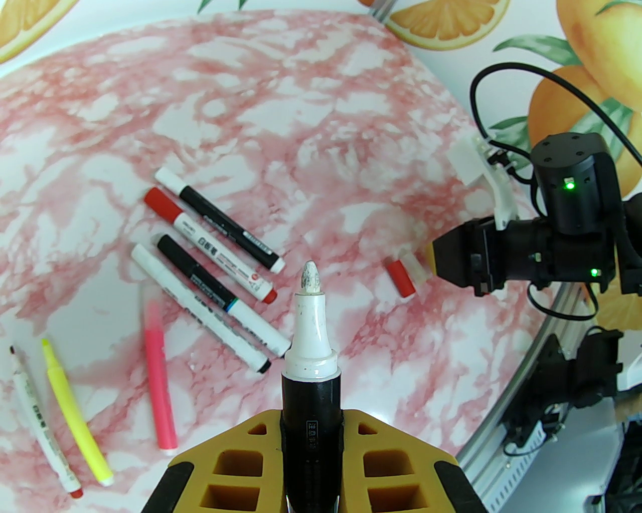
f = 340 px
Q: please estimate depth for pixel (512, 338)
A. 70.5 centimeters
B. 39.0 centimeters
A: B
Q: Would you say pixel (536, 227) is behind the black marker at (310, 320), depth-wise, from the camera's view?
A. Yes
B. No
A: A
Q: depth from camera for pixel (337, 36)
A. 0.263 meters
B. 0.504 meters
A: B
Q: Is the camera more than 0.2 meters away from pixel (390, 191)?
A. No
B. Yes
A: B
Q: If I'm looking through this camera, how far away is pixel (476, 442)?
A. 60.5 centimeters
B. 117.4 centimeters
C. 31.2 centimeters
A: C
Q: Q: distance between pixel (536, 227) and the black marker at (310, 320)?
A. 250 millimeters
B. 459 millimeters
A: A
